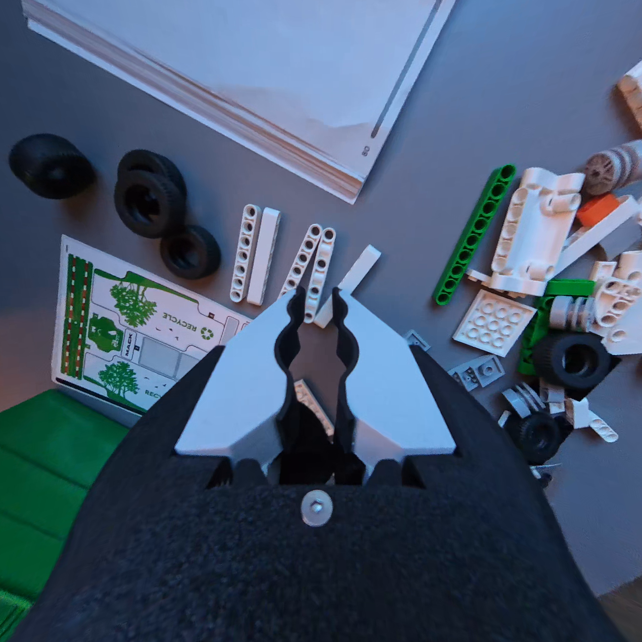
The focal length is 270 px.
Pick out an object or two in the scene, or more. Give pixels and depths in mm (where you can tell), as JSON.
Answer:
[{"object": "plain white beam", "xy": [349, 285]}, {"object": "grey table", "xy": [451, 104], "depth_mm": 124}, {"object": "green beam", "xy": [474, 236], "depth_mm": 138}]

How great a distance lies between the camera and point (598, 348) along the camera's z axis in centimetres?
13.4

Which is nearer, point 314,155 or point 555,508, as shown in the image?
point 314,155

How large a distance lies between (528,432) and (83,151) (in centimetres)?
29.9

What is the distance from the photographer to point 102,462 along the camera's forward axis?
185 mm

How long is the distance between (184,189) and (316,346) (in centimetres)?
11.7

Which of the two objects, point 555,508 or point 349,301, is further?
point 555,508

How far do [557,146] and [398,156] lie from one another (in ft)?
0.237

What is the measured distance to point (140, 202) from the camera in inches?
5.33

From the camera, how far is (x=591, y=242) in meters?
0.131

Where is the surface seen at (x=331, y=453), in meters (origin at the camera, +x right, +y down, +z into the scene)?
(0.008, 0.096, 0.194)

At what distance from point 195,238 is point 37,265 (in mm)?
119

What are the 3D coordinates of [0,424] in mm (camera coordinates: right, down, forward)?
(-203, 65, 170)

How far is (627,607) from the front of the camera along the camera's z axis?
1.028m

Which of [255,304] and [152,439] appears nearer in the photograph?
[152,439]

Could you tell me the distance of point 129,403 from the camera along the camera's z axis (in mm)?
207

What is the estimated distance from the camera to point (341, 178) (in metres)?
0.137

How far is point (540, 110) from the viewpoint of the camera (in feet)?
0.398
